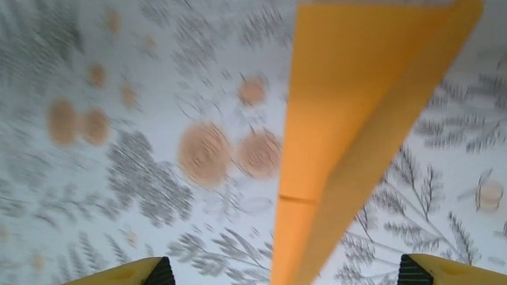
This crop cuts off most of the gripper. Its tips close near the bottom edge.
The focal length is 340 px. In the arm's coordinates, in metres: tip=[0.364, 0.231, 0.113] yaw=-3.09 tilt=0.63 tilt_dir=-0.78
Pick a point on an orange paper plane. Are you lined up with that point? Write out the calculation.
Orange paper plane: at (370, 62)
Going straight down, the gripper lands at: (364, 209)
Error right in the picture ≈ 0.005 m
Error up in the picture ≈ 0.077 m
Picture right, in the arm's axes = (cos(yaw), sin(yaw)) = (cos(-3.09), sin(-3.09)) = (-0.999, -0.052)
Picture up, in the arm's axes = (-sin(yaw), cos(yaw)) = (0.052, -0.999)
Move = error right · picture right + error up · picture up = 0.005 · (-0.999, -0.052) + 0.077 · (0.052, -0.999) = (-0.001, -0.077) m
New position = tip + move = (0.364, 0.231) + (-0.001, -0.077) = (0.363, 0.154) m
Length of the move = √((-0.001)² + (-0.077)²) = 0.077 m
Lined up (within 0.02 m)? 0.077 ≥ 0.02, so no
